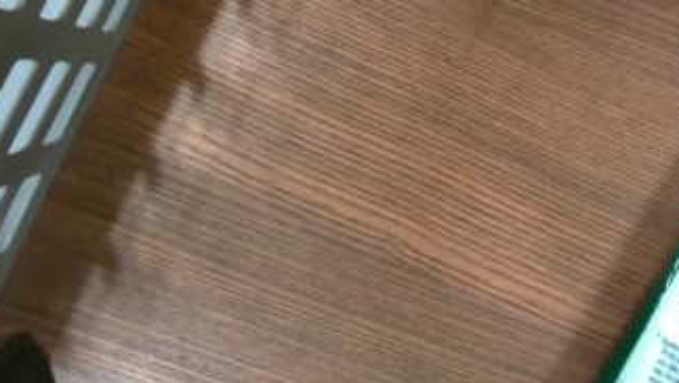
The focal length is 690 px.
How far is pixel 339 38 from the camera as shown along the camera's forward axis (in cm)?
24.8

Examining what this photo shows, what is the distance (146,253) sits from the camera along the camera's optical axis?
26.2 centimetres

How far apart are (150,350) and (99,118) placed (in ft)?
0.286

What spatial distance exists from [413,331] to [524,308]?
0.139 feet

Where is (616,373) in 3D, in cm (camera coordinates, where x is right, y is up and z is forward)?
(10.2, -6.6, 24.7)

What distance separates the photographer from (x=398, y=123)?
0.820 ft

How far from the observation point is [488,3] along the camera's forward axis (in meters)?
0.242

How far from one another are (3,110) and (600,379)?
0.218m

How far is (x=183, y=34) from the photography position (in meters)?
0.252

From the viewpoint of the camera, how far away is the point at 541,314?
25.4 cm

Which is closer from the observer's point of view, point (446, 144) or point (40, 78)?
point (40, 78)

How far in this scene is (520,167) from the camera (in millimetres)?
248

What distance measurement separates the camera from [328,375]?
0.262 m

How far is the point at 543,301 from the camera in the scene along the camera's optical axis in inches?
9.98

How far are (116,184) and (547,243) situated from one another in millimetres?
160

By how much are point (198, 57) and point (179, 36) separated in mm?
10

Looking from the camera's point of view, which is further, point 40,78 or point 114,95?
point 114,95

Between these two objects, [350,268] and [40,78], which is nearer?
[40,78]

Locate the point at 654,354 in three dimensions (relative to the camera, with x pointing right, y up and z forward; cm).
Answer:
(11.3, -5.8, 23.9)

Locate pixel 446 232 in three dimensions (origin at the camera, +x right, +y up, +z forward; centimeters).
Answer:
(4.0, -1.5, 25.3)

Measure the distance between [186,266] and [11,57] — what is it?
0.365ft
